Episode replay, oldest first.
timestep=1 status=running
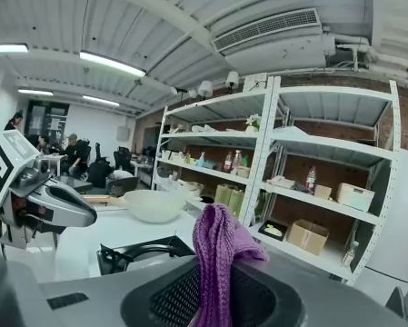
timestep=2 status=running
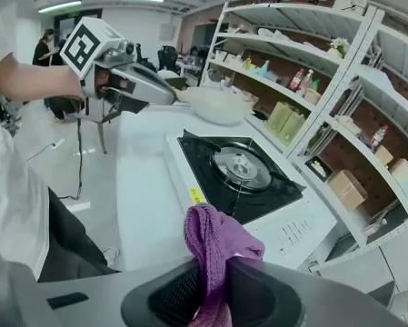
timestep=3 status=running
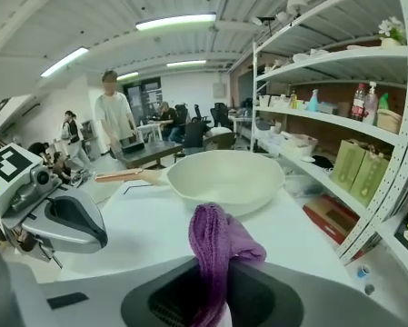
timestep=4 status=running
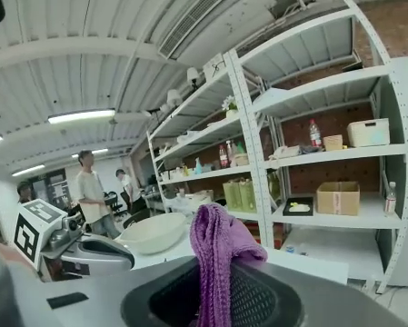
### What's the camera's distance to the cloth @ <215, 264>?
Roughly 0.08 meters from the viewpoint.

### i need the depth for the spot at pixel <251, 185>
About 1.12 meters.

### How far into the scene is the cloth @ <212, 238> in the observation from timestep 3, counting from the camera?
Its depth is about 0.09 meters.

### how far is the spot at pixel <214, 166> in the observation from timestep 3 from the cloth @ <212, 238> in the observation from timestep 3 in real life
roughly 0.40 meters

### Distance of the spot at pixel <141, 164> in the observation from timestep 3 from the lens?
Close to 1.31 meters.

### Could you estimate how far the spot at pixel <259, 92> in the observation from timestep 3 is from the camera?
Maybe 2.04 meters.

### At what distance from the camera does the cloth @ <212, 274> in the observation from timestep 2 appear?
About 0.07 meters.

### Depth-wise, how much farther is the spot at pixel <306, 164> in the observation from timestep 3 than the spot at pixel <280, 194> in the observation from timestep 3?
It's 0.65 meters farther away.

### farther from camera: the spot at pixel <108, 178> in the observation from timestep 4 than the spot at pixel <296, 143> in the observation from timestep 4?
Yes.

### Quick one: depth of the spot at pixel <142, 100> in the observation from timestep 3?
5.60 meters.

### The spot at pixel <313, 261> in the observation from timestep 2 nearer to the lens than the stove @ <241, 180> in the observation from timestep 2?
No.

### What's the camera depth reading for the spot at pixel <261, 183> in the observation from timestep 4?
The spot at pixel <261, 183> in the observation from timestep 4 sits about 1.00 meters away.

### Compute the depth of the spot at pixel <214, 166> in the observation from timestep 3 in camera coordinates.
I'd estimate 0.49 meters.

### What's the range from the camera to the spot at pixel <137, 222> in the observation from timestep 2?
Somewhere near 0.23 meters.

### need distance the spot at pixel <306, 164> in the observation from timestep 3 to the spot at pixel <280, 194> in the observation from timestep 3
Just about 0.93 meters.

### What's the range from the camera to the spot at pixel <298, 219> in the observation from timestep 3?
That's 0.27 meters.

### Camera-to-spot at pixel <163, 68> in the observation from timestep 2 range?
Depth: 3.18 meters.

